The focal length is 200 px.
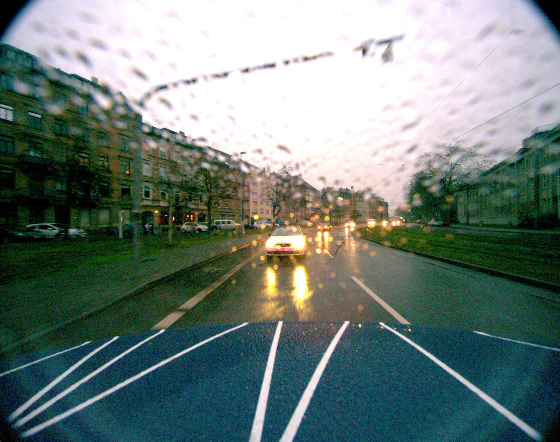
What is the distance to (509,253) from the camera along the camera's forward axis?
28.0 ft

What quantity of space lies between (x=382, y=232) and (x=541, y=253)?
48.2 ft

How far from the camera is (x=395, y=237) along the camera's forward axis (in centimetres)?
1668

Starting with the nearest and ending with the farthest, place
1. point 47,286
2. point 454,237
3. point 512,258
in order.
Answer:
point 47,286
point 512,258
point 454,237

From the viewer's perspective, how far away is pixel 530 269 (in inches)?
235

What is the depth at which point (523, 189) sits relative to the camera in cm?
3264

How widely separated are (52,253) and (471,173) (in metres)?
60.3

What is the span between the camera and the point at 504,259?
7356 millimetres

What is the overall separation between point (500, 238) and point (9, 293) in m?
23.9

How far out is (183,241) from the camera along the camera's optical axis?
1585 centimetres

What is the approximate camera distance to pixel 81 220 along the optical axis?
2543 centimetres

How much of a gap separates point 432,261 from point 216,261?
349 inches

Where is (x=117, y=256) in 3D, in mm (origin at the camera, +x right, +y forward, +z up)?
(-7819, 9413, -1600)

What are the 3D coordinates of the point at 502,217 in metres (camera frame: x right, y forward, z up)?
(43.97, 39.11, 1.16)

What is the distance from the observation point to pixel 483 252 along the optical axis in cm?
897

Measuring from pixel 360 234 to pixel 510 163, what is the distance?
3884 cm

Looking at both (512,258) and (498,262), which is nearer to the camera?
(498,262)

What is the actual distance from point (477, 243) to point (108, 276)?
61.1ft

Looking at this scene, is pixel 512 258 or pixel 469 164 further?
pixel 469 164

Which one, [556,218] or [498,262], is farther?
[556,218]

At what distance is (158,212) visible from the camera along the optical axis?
33362 mm

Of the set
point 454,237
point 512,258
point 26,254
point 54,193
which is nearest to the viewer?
point 512,258

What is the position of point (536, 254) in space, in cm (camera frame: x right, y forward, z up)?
(1029, 791, -128)
